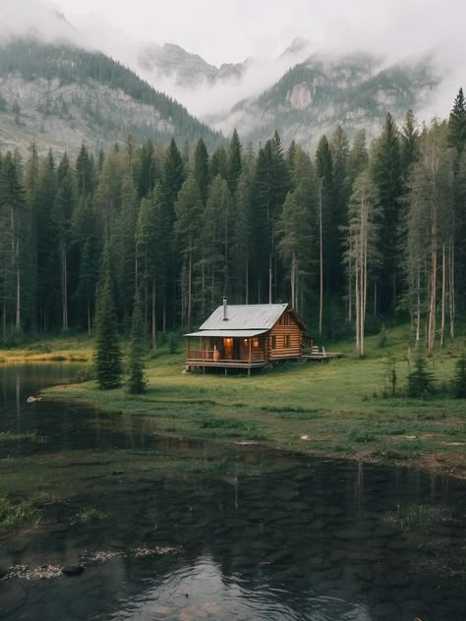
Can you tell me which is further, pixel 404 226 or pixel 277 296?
pixel 277 296

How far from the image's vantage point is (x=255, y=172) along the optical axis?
76.8 meters

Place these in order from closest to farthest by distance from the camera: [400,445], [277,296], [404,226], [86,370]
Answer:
[400,445] < [86,370] < [404,226] < [277,296]

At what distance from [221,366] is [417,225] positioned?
20151mm

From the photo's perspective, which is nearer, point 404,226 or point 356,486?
point 356,486

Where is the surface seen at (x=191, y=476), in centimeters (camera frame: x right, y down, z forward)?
(-126, 500, 1588)

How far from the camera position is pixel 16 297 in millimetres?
72688

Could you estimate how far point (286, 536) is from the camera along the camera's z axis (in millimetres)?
11242

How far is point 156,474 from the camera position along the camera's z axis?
16.2 meters

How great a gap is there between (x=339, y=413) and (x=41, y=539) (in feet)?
54.8

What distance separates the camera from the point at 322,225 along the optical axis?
68938mm

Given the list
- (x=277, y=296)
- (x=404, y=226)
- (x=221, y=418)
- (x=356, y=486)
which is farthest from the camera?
(x=277, y=296)

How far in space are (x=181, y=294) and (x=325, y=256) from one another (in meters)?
20.2

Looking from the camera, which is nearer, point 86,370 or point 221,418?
point 221,418

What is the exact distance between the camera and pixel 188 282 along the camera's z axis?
65812 mm

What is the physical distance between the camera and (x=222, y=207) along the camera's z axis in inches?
2648

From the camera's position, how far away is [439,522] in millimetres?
11836

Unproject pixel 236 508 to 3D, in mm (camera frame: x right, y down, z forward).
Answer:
(85, 4877, 12945)

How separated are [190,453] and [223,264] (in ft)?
164

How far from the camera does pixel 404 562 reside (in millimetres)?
9852

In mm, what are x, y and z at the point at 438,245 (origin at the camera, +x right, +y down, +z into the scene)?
(17344, -5505, 44281)

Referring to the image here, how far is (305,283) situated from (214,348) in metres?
21.3

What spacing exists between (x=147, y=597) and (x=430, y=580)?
485 centimetres
